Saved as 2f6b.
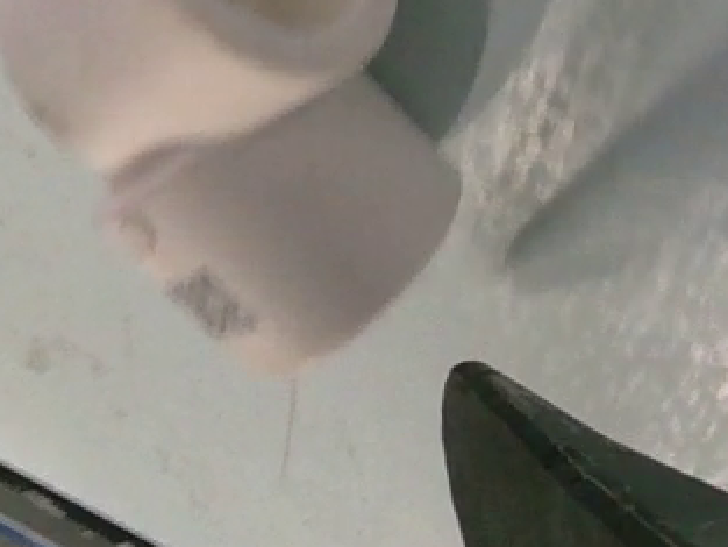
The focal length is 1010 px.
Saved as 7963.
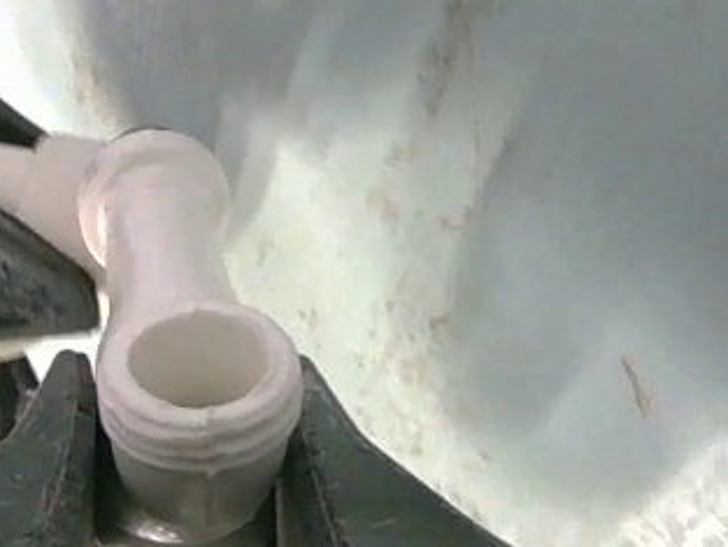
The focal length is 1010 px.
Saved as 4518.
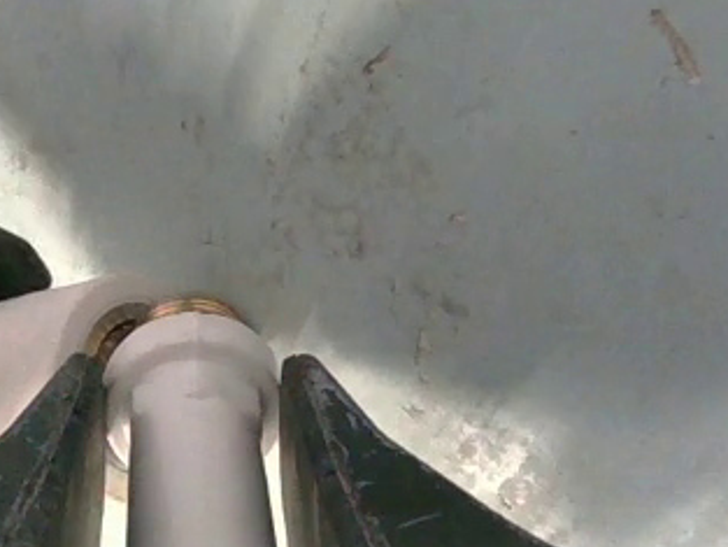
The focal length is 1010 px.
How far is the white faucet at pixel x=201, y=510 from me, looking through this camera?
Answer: ~0.112 meters.
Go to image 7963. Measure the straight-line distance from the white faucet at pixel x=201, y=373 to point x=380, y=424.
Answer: ~0.073 meters.
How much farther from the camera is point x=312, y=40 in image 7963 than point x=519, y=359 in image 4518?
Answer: 0.041 meters.
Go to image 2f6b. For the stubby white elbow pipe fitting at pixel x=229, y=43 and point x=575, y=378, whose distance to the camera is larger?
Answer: Point x=575, y=378.
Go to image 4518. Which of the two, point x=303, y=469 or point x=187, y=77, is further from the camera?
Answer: Point x=187, y=77.
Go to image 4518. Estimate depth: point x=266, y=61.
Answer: ~0.137 meters.
